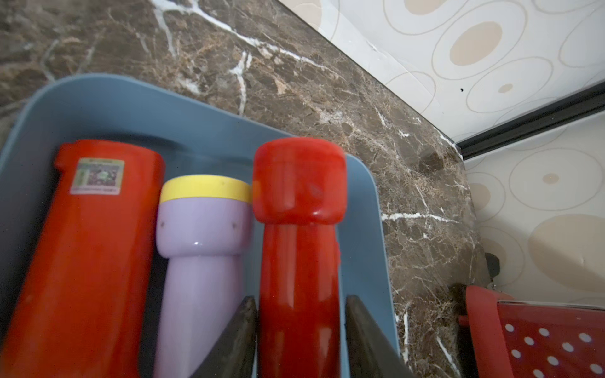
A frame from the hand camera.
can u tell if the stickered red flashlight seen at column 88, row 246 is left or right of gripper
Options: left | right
left
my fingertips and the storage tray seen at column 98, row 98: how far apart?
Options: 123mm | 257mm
123mm
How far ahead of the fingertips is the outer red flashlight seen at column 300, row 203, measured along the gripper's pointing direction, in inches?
0.3in.
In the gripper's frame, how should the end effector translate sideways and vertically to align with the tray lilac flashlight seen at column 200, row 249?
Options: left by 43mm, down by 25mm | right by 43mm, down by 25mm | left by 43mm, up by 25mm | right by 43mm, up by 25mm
left by 43mm, up by 25mm
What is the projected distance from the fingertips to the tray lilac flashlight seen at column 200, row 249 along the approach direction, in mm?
8mm.
